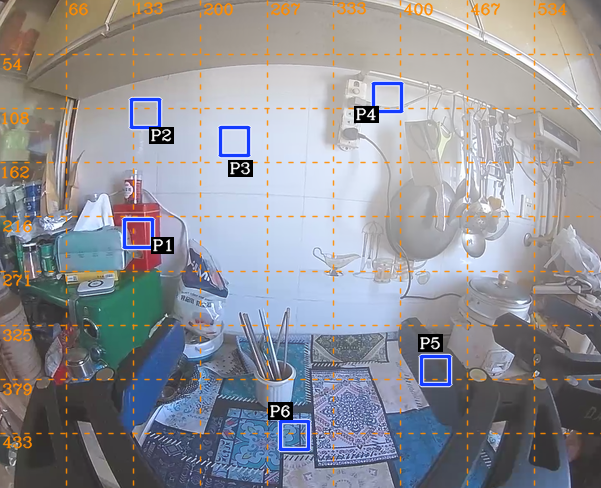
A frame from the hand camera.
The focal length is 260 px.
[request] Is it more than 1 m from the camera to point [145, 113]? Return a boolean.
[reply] false
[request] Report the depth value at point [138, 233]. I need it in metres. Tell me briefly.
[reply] Estimated at 0.600 m.
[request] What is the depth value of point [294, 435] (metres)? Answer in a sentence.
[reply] It's about 0.435 m away.
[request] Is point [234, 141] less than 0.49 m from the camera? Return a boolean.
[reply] false
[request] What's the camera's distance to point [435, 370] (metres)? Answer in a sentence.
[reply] It's 0.079 m away.
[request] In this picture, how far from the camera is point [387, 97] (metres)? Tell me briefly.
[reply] Looks like 0.601 m.
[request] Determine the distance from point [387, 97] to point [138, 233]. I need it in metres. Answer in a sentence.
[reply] The distance is about 0.778 m.
